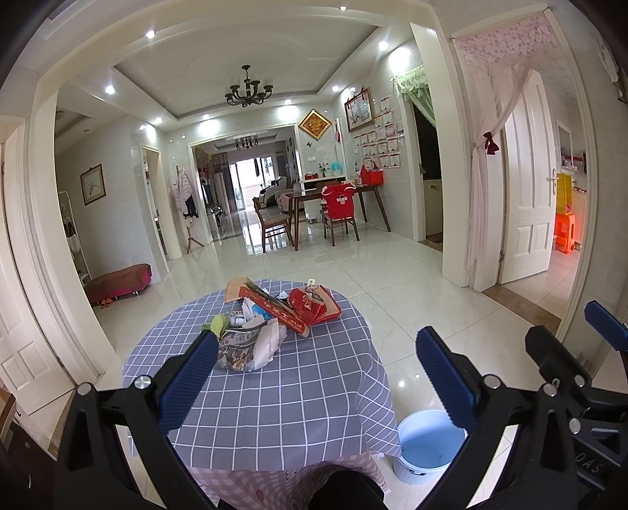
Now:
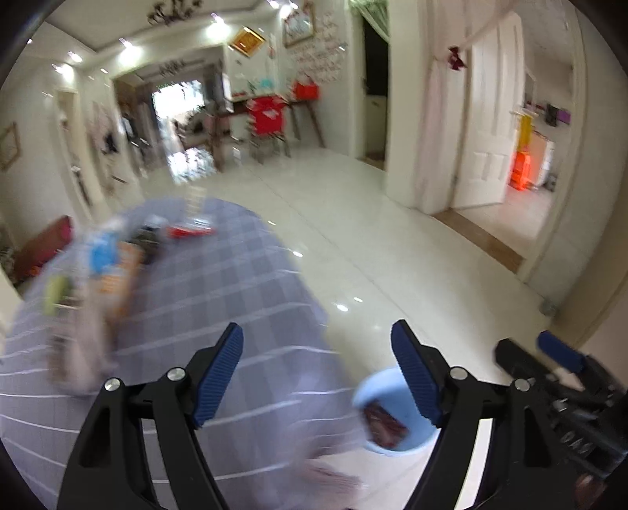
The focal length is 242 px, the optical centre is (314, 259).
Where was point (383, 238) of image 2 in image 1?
[438, 315]
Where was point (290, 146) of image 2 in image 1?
[359, 229]
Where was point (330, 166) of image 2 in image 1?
[395, 249]
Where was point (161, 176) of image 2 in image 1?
[235, 244]
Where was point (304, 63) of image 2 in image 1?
[368, 148]
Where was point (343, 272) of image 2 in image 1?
[401, 343]
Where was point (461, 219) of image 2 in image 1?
[508, 293]
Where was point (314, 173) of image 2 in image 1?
[380, 257]
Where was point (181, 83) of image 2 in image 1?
[256, 159]
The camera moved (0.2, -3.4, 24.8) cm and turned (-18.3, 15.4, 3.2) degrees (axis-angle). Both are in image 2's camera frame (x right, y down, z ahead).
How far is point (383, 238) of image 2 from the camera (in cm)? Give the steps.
In image 1: (438, 315)
Lens distortion: too large to triangulate
Estimated depth ≈ 136.4 cm
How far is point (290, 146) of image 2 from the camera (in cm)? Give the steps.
In image 1: (359, 229)
Lens distortion: too large to triangulate
Estimated depth ≈ 302.2 cm
